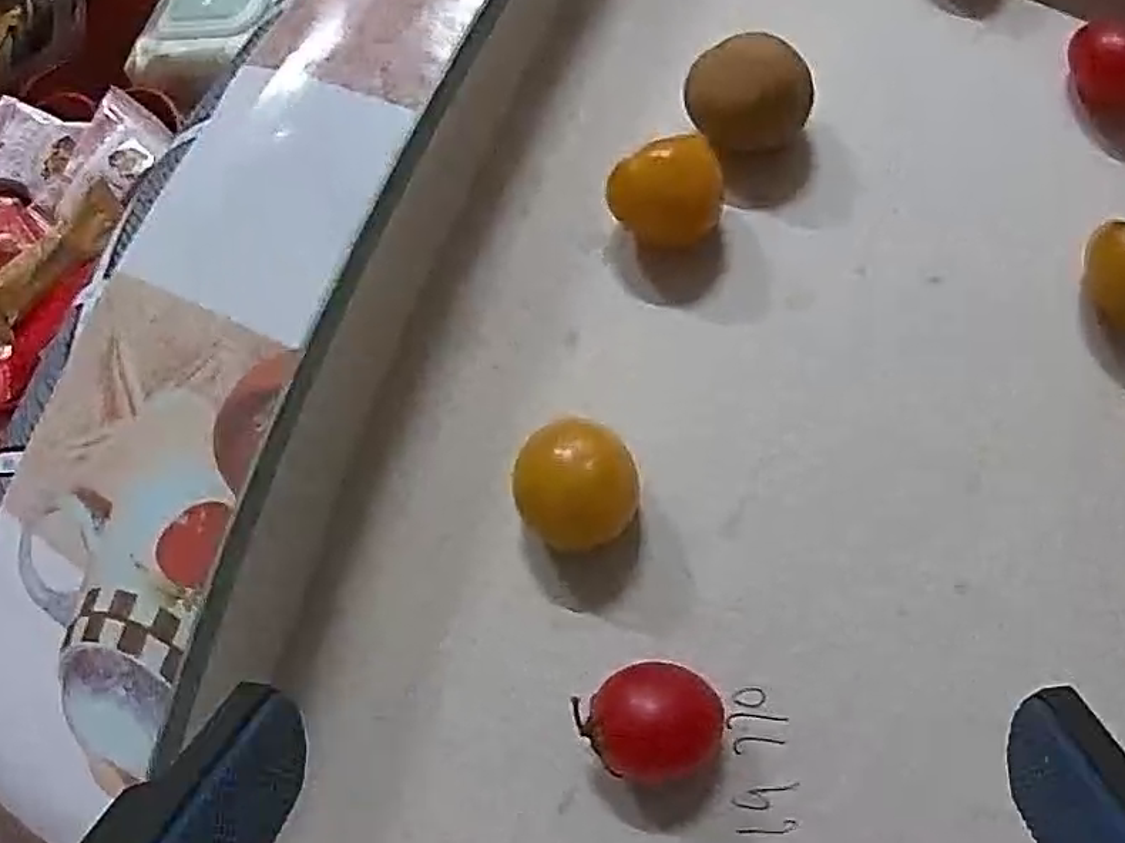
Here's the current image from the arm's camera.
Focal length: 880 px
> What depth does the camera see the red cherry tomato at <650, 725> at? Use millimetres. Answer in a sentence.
Relative to the camera, the red cherry tomato at <650, 725> sits at a depth of 129 mm.
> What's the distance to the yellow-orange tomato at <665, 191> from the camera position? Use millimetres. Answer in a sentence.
Measured from the camera, the yellow-orange tomato at <665, 191> is 154 mm away.
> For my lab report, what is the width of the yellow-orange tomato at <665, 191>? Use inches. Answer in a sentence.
Measured across, the yellow-orange tomato at <665, 191> comes to 0.9 in.
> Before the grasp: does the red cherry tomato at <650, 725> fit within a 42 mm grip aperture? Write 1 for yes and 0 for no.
1
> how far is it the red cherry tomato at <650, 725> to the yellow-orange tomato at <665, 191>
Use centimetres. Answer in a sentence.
The distance separating the red cherry tomato at <650, 725> and the yellow-orange tomato at <665, 191> is roughly 9.2 cm.
